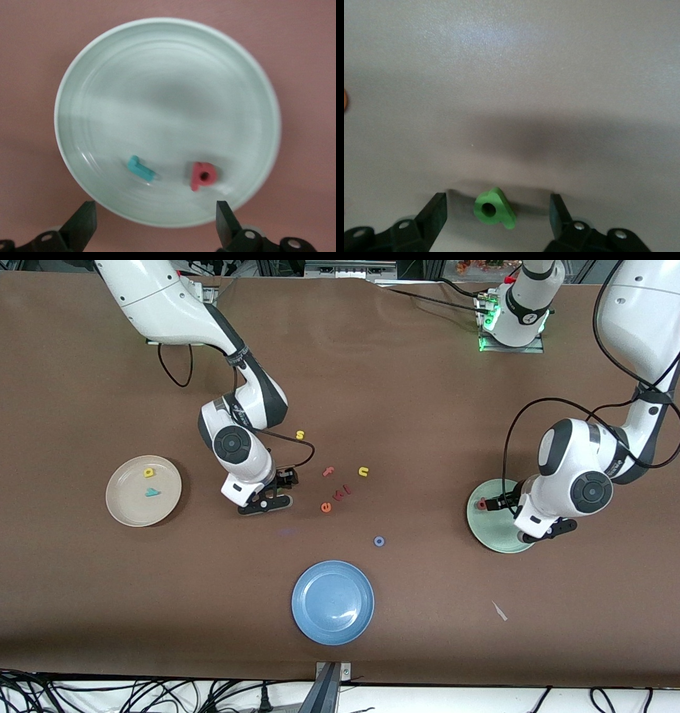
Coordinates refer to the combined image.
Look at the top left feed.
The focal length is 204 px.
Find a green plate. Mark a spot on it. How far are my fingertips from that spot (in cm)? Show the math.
Where the fingertips would meet: at (157, 205), depth: about 16.4 cm
Green plate: at (168, 63), depth: about 17.6 cm
Ahead = object depth - fingertip depth = 17.6 - 16.4 = 1.2 cm
Right of the fingertips: about 0.9 cm
Down from the fingertips: about -11.9 cm
Straight-line distance = sqrt(ahead^2 + right^2 + down^2) = sqrt(1.2^2 + 0.9^2 + (-11.9)^2) = 12.0 cm
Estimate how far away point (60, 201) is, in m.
0.248
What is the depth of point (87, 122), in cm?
19.8
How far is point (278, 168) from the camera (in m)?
0.213
